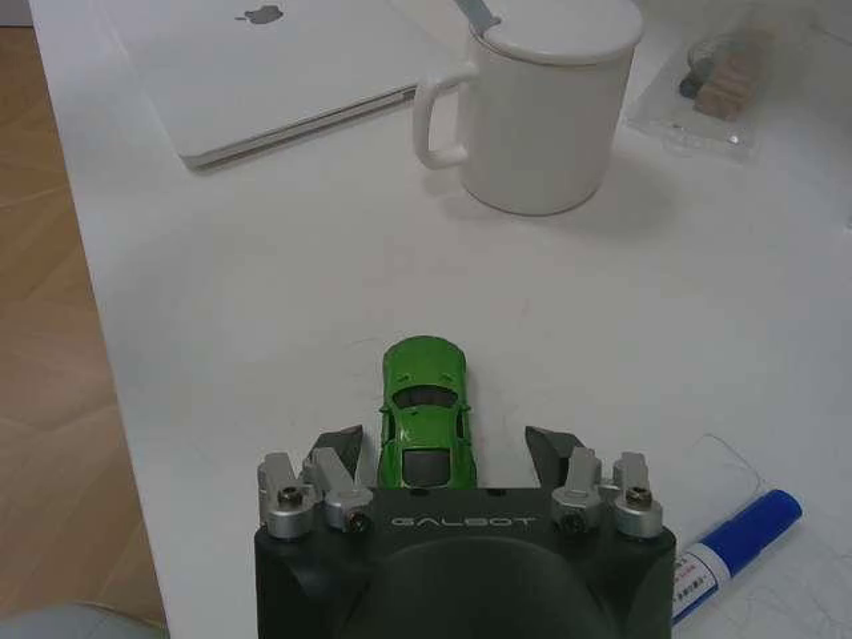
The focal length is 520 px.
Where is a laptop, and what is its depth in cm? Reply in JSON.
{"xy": [280, 60], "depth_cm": 39.4}
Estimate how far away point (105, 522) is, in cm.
95.2
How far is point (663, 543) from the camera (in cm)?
12.2
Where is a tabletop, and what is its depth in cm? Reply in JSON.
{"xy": [238, 280], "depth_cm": 28.4}
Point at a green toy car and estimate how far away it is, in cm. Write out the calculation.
Location: (426, 413)
Edges: (381, 412), (469, 412)
Span in pixels = 469 - 381 = 88 px
Physical span ≈ 3.7 cm
Depth = focal length · physical span / span in pixels = 520 · 3.7 / 88 = 21.9 cm
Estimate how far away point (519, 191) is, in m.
0.296
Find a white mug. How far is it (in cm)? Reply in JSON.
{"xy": [545, 104], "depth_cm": 25.4}
